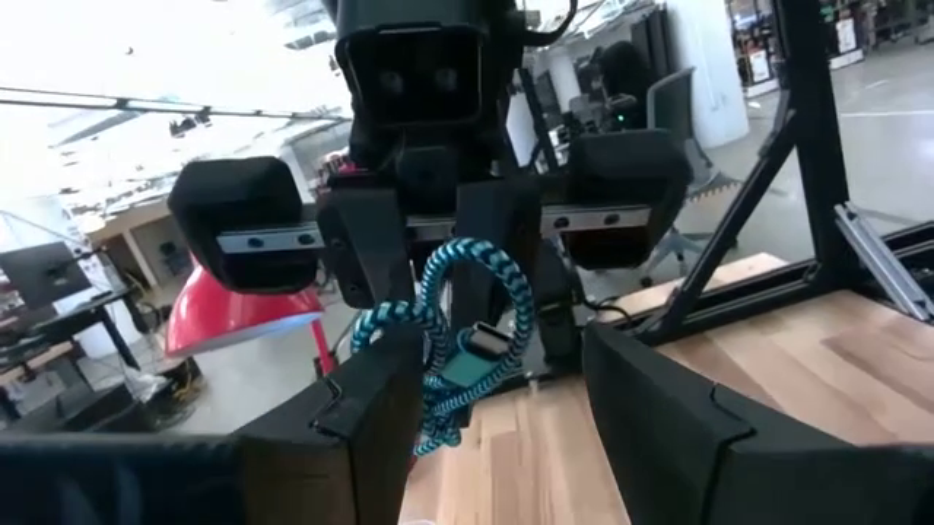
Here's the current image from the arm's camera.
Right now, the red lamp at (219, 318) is 0.309 m from the gripper tips.
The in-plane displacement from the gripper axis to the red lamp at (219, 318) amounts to 0.197 m left and 0.099 m down.
